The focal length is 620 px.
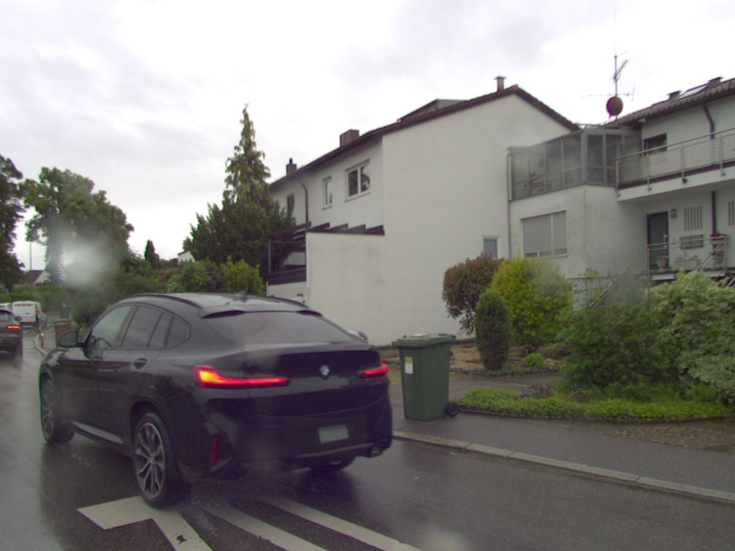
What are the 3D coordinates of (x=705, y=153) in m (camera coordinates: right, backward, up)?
(11.24, -21.87, 3.96)

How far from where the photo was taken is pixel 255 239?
81.9ft

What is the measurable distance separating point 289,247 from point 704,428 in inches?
760

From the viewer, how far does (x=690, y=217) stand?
22.3m

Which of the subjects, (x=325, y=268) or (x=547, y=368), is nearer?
(x=547, y=368)

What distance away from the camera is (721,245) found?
2111cm

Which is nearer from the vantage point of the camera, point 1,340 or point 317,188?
point 1,340

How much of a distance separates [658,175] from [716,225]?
2433mm

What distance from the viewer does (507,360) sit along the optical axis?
13.3 meters

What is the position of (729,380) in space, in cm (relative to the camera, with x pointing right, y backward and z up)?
(471, -844, -135)

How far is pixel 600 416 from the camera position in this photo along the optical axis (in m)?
7.75

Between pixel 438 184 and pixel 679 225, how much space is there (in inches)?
332

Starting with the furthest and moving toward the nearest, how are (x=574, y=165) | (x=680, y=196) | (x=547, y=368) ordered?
(x=574, y=165)
(x=680, y=196)
(x=547, y=368)

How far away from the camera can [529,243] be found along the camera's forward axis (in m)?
24.7

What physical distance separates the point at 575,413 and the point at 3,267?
7883 cm

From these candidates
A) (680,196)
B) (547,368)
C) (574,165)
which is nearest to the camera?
(547,368)

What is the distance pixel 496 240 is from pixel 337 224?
635cm

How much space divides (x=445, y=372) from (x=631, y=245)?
21.1m

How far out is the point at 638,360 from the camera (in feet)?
29.8

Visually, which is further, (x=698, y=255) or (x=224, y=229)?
(x=224, y=229)

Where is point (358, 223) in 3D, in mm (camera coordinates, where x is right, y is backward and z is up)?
(-373, -23913, 1929)

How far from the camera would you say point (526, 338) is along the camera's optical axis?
49.9ft

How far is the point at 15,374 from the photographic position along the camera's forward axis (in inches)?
579
